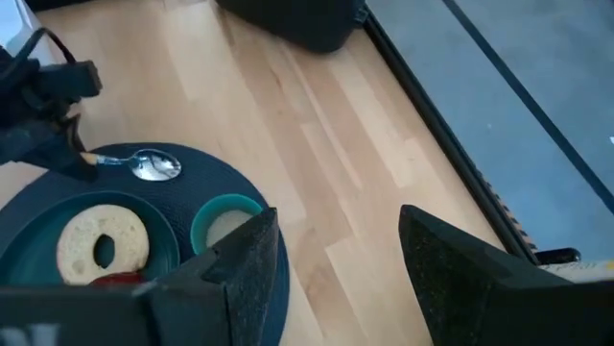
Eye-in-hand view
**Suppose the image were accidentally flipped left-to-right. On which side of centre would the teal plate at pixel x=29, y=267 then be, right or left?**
Right

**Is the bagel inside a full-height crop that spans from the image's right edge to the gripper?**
No

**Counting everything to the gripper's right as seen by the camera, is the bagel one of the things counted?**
No

